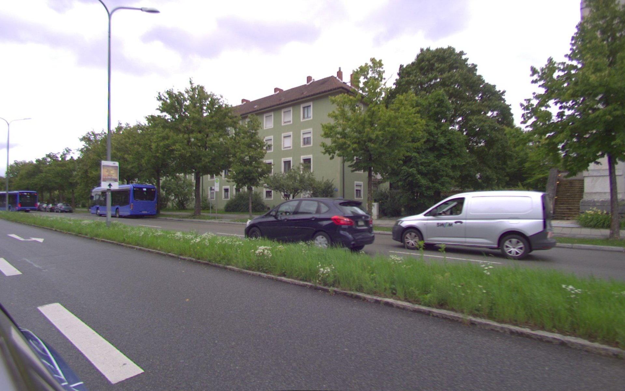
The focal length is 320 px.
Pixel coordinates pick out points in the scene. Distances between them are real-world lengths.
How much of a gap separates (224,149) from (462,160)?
60.8 feet

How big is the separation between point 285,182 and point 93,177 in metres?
25.9

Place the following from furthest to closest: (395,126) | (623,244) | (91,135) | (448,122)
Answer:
(91,135)
(448,122)
(395,126)
(623,244)

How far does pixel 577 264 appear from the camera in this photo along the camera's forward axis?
779cm

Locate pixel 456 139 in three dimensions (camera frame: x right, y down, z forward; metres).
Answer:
(9.88, -3.53, 21.54)

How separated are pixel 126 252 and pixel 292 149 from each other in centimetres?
2963

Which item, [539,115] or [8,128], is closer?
[539,115]

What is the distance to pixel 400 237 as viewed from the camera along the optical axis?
7.99 metres

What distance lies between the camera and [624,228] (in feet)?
37.6

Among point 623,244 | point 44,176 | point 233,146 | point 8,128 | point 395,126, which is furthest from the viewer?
point 44,176

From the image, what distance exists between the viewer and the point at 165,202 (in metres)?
52.3

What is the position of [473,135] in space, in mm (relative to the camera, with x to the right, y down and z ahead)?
(13661, -4696, 26732)

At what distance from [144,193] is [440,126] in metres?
27.3

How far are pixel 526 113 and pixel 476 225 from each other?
22.0ft

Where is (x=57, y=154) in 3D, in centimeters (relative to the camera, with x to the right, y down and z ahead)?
(-4899, -751, 6371)

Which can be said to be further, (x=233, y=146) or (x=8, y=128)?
(x=8, y=128)

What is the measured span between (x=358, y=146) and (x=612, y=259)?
1012 cm

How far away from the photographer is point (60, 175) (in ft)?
178

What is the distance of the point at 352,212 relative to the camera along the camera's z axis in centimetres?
928

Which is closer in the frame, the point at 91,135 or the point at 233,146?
the point at 233,146

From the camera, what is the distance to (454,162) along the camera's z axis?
860 inches

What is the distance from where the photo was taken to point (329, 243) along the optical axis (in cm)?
831

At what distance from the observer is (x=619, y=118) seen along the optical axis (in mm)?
10809
